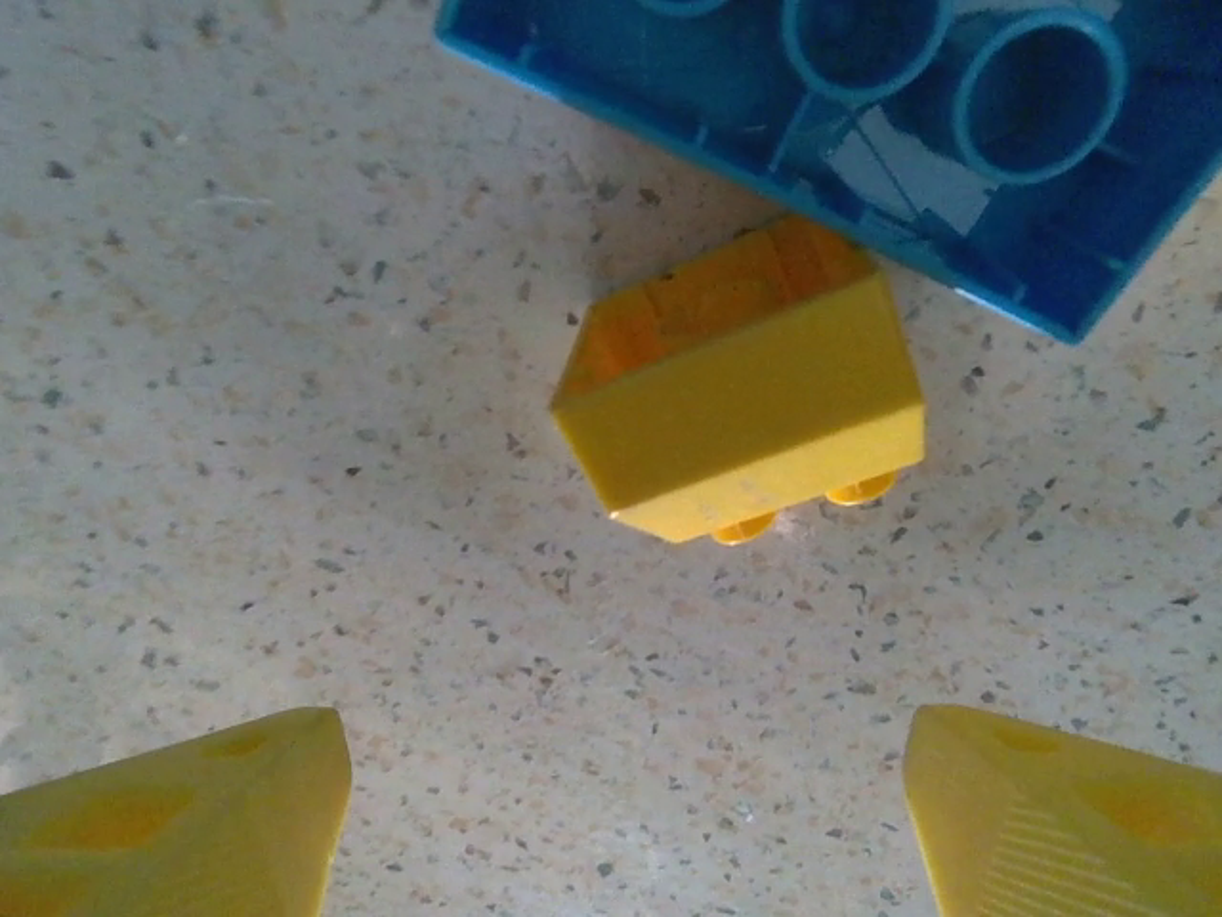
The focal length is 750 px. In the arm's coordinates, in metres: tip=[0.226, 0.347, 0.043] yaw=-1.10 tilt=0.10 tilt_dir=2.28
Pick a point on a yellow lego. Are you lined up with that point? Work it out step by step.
Yellow lego: pixel (739, 386)
Spot straight below the gripper: (641, 597)
Error right in the image ≈ 0.011 m
Error up in the image ≈ 0.048 m
Image right, in the arm's axes = (cos(yaw), sin(yaw)) = (cos(-1.10), sin(-1.10)) = (0.454, -0.891)
Image up, in the arm's axes = (-sin(yaw), cos(yaw)) = (0.891, 0.454)
Move = error right × image right + error up × image up = 0.011 × (0.454, -0.891) + 0.048 × (0.891, 0.454) = (0.048, 0.012) m
New position = tip + move = (0.226, 0.347) + (0.048, 0.012) = (0.274, 0.359) m
Distance to move = √(0.048² + 0.012²) = 0.049 m
Lined up (within 0.02 m)? 0.049 ≥ 0.02, so no
